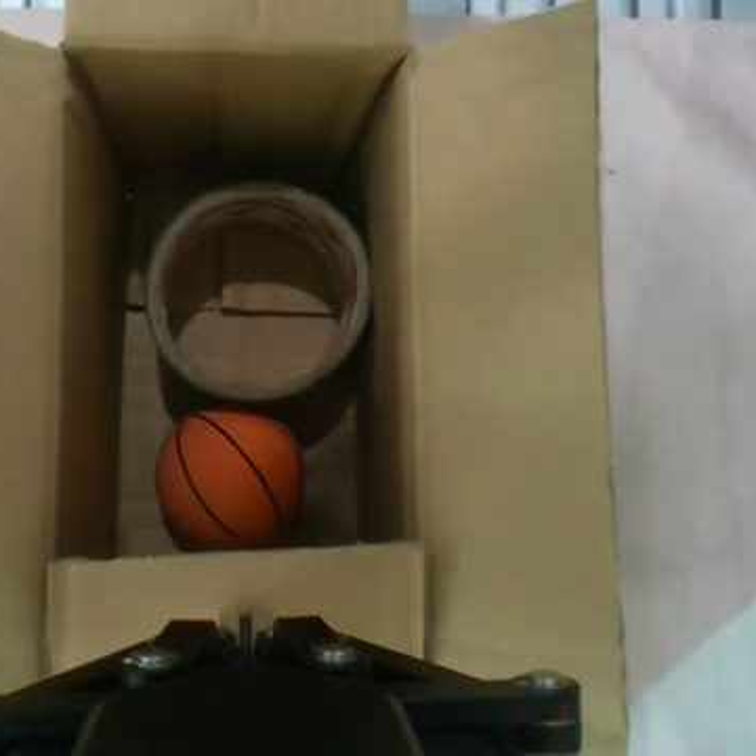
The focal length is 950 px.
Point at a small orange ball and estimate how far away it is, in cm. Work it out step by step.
Position in the image: (232, 481)
Endpoints: (156, 479), (303, 479)
Apparent size = 303 − 156 = 147 px
Physical size ≈ 5.7 cm
Depth = focal length × physical size / apparent size = 950 × 5.7 / 147 = 36.8 cm
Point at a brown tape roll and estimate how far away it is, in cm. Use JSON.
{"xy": [257, 292], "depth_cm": 42.0}
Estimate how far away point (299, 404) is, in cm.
41.5
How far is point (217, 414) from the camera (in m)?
0.367
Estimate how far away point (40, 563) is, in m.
0.266
